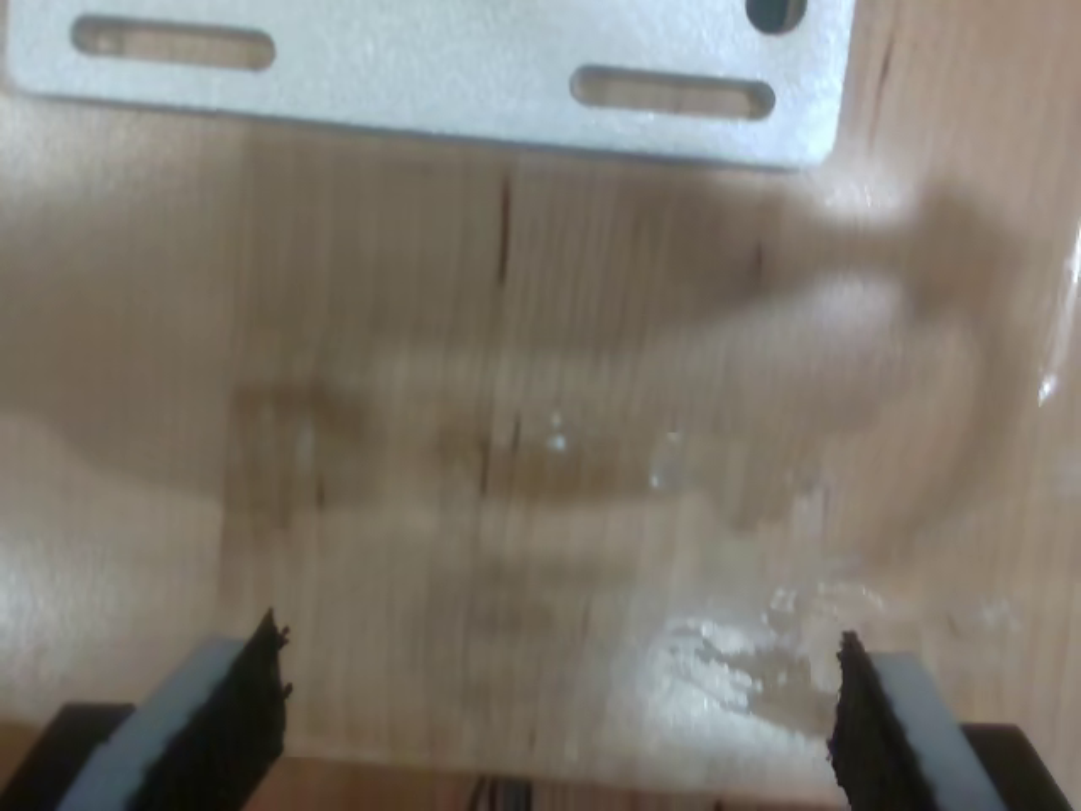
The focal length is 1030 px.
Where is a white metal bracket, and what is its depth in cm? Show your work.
Pixel: (421, 76)
Endpoints: (16, 84), (841, 84)
Apparent size = 841 - 16 = 825 px
Real size ≈ 12.6 cm
Distance = focal length · real size / apparent size = 1030 · 12.6 / 825 = 15.7 cm
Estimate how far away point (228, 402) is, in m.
0.170
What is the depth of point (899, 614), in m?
0.177
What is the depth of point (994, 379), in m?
0.171
